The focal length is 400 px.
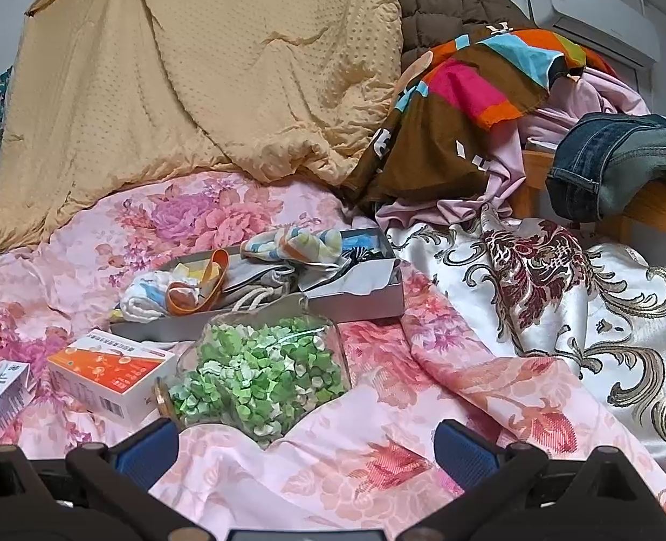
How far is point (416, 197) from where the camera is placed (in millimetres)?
609

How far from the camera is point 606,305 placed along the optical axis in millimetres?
285

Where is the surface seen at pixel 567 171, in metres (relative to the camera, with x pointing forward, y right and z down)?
(0.374, 0.254, -0.116)

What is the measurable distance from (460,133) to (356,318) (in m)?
0.359

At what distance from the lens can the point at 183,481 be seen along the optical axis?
0.778 ft

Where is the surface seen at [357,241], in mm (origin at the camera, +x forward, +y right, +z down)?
(631, 38, -45)

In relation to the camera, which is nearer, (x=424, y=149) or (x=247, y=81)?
(x=424, y=149)

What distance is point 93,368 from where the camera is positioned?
315mm

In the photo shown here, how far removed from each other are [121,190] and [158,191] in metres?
0.096

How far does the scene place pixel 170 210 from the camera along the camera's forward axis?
2.397 ft

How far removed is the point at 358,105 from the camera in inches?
30.52

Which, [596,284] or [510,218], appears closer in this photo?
[596,284]

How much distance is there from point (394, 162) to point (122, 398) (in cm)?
53.0

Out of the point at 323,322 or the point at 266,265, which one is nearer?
the point at 323,322

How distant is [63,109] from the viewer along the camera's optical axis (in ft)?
2.911

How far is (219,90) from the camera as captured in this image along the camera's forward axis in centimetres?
91.6

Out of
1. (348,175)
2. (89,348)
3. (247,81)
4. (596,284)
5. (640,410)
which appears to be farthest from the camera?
(247,81)

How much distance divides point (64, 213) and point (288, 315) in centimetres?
67.5

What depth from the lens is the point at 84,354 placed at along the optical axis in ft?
1.102

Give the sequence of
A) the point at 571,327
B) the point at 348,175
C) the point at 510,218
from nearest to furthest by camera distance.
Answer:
the point at 571,327 → the point at 510,218 → the point at 348,175

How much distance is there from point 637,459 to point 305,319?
0.918 feet

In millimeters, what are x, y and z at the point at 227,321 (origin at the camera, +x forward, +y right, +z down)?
(372, -101, 48)

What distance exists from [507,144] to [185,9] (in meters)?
0.958
